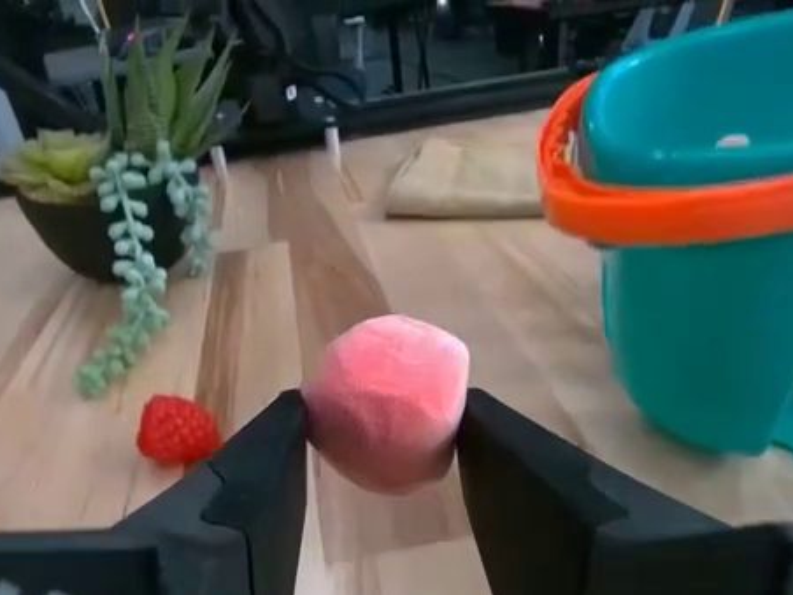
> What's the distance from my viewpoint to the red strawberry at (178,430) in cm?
approx. 18.8 cm
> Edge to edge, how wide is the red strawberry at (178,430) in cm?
approx. 2.5 cm
